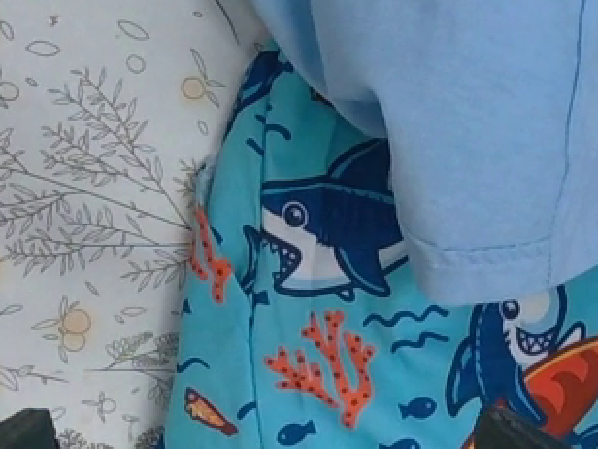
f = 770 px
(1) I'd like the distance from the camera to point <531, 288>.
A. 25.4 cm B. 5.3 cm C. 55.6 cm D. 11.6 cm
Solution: A
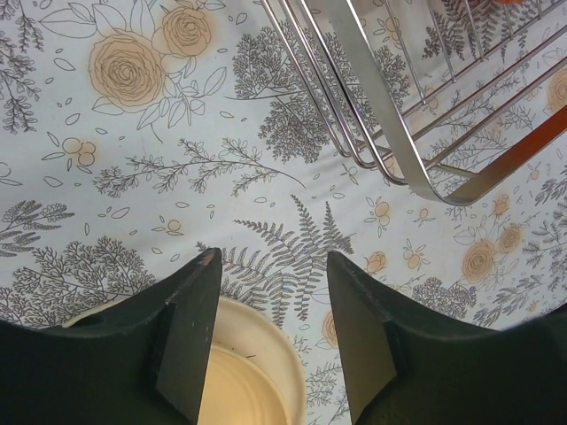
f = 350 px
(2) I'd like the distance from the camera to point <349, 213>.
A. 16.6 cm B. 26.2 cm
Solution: B
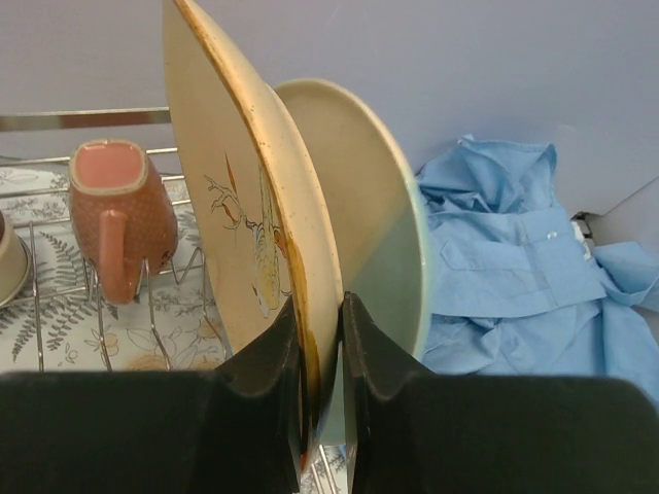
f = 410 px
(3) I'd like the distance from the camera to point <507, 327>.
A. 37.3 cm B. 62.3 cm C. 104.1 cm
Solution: A
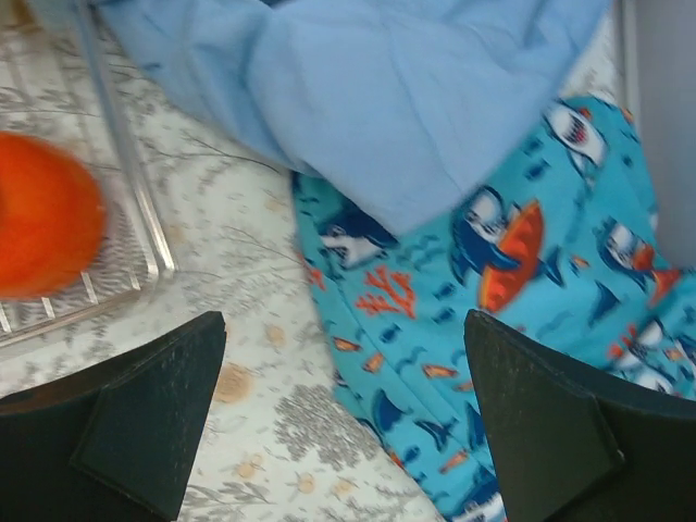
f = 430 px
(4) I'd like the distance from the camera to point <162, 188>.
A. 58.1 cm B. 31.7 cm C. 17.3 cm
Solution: B
